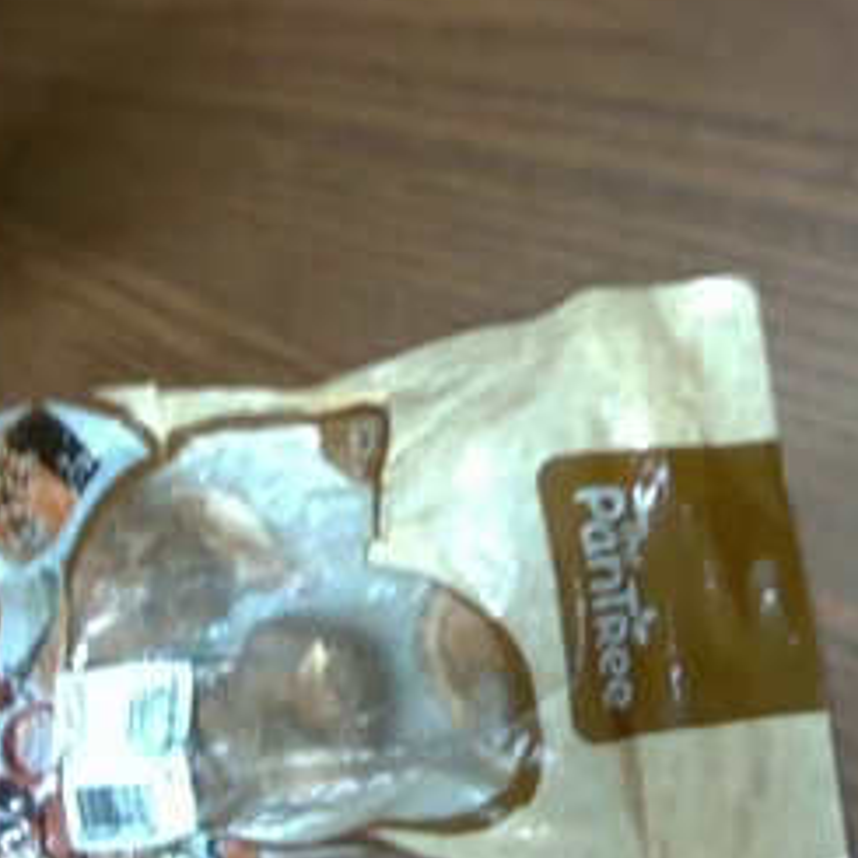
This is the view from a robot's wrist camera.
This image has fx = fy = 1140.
**If the wrist rolled 180 degrees so the camera is upside down, would the brown label near (688,625) show up to the right or left of the white label near (127,702)?**
Left.

**If every pixel's x is replaced by image width minus x, does the white label near (127,702) then sit to the right or left of the brown label near (688,625)?**
Right.

